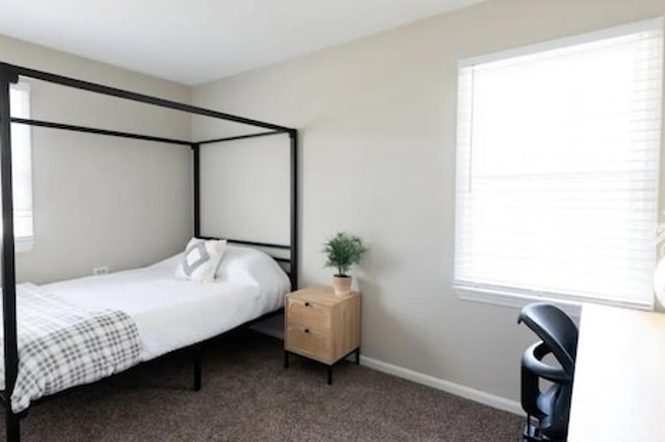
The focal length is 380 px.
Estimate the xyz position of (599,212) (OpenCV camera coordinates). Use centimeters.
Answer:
(97, -3, 144)

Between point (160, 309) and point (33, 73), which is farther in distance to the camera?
point (160, 309)

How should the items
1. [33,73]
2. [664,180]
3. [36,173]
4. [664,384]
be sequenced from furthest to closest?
[36,173] → [33,73] → [664,180] → [664,384]

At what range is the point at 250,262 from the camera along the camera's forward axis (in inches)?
111

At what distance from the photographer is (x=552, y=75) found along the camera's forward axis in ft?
4.51

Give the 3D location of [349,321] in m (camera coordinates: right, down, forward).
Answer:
(0.10, 0.67, 2.56)

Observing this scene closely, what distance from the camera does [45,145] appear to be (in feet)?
8.61

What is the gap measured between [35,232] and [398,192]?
2.61m

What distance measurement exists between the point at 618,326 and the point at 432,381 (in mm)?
1434

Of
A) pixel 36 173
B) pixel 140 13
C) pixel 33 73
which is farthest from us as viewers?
pixel 36 173

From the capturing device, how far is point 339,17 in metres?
2.20

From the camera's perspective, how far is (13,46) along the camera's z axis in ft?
7.94

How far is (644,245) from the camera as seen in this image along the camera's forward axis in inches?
45.7

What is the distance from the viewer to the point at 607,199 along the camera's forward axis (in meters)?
1.39

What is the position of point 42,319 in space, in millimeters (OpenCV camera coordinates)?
(-1472, 497, 1819)

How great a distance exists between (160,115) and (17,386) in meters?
2.53

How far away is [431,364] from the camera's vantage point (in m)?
2.43

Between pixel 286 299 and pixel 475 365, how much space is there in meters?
1.22

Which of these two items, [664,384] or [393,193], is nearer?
[664,384]

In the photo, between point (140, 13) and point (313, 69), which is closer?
point (140, 13)

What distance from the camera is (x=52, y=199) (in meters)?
2.69

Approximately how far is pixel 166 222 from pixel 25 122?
1396mm

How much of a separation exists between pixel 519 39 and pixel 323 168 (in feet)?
4.66
